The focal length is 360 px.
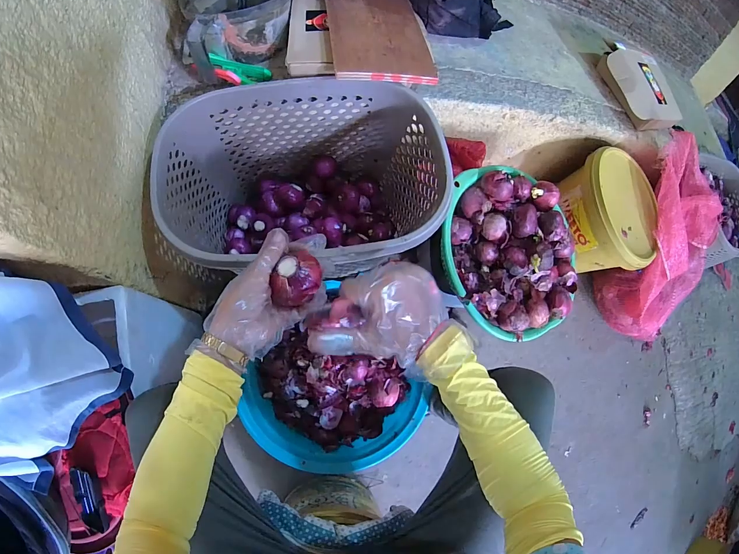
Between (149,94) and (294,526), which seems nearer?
(294,526)

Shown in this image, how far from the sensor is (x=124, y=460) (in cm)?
35.4

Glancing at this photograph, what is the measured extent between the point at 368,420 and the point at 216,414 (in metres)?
0.46

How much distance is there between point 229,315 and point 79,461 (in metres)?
0.36

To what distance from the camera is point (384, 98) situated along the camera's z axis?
57.9cm

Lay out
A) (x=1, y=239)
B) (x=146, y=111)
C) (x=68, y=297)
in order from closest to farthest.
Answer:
(x=1, y=239)
(x=68, y=297)
(x=146, y=111)

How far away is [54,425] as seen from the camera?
10.27 inches

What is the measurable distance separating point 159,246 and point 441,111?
59.9cm

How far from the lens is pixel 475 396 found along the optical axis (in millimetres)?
340

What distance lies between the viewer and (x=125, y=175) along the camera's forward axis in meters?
0.44

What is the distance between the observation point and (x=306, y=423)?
0.73 meters

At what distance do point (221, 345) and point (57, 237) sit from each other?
0.23 metres

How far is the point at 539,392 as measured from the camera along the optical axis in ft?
1.30

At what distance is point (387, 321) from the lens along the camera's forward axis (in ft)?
1.16

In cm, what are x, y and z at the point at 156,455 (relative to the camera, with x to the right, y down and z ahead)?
(-19.4, 17.1, 26.6)

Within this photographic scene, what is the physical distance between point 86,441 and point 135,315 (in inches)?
8.39

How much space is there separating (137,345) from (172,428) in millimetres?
234

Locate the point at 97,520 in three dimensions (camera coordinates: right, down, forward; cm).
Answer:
(-36.5, 35.2, 31.3)

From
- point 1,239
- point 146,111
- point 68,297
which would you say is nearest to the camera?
point 1,239

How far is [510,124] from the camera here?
0.70m

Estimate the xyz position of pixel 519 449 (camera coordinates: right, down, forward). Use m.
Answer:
(0.158, 0.163, 0.307)

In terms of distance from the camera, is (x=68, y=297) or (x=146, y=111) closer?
(x=68, y=297)
